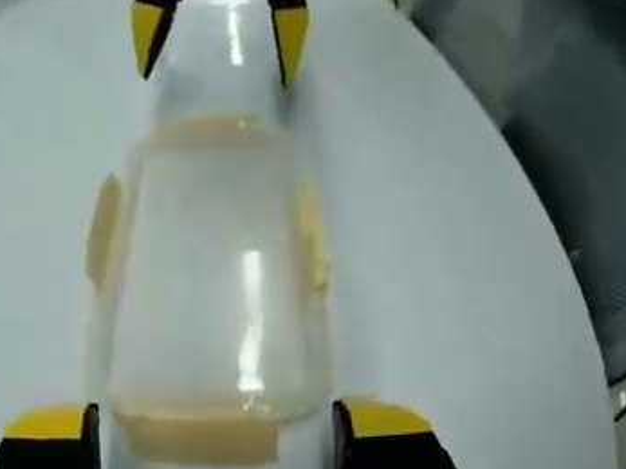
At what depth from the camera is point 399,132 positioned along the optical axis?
26.9 cm

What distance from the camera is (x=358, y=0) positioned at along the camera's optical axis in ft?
1.396

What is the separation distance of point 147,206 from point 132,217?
11mm

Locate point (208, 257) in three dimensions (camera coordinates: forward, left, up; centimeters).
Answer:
(19.1, 5.3, -1.2)

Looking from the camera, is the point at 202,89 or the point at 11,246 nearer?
the point at 11,246

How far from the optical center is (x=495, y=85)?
34.7 centimetres

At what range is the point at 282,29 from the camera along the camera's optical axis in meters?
0.203

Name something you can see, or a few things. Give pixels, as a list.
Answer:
- clear container (208,280)

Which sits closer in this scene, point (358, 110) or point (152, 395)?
point (152, 395)

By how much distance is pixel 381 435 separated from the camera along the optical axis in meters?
0.087

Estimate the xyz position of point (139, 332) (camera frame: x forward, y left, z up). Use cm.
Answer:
(16.3, 7.9, -4.7)

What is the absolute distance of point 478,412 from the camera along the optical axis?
6.35 inches

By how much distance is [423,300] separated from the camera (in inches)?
7.60

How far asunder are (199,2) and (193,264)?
0.366 metres

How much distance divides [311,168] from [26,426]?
0.671ft

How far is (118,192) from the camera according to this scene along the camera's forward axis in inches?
7.19

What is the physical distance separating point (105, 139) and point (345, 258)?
0.601 ft

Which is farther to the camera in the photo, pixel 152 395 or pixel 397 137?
pixel 397 137
